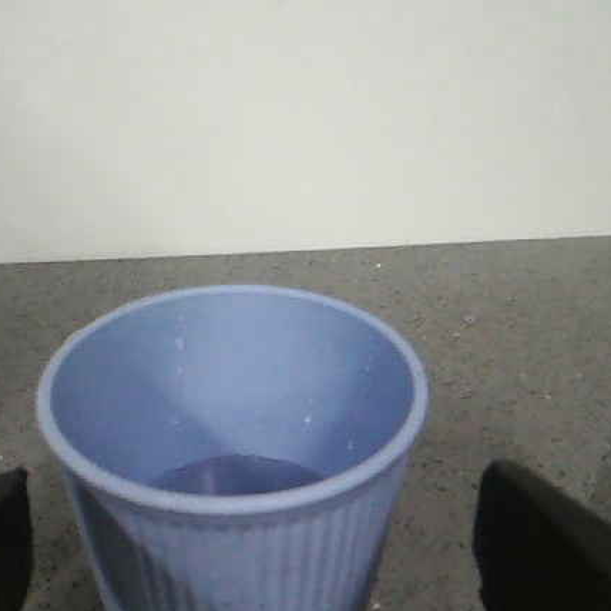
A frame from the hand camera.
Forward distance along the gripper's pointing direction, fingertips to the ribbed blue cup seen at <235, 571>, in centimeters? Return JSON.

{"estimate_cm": 0.7}

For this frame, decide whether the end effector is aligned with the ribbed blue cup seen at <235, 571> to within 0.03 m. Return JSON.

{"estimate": true}

